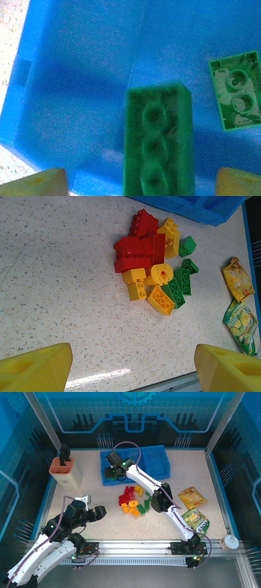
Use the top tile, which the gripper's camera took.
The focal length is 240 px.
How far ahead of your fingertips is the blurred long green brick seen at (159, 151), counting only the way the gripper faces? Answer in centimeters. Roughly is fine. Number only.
1

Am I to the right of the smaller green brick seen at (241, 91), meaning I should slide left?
No

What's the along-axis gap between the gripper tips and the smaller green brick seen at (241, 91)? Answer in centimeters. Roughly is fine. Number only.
8

